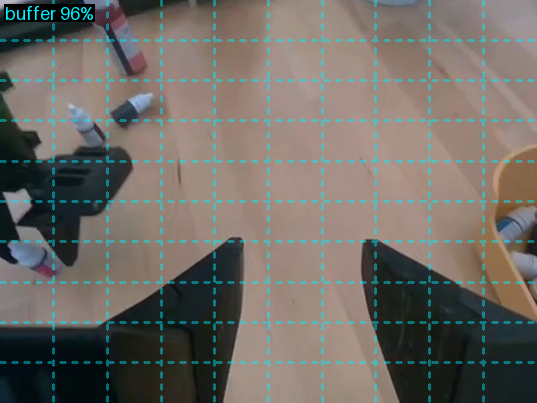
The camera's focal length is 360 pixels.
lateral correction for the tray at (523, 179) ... 16 cm to the right
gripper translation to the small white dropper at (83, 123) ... 19 cm to the left, 0 cm up, 26 cm forward
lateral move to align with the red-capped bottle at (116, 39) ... 18 cm to the left
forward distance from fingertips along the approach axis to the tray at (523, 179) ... 14 cm
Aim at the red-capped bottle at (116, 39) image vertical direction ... Up
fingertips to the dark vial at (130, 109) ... 16 cm to the left, 1 cm up, 29 cm forward
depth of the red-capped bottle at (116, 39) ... 39 cm
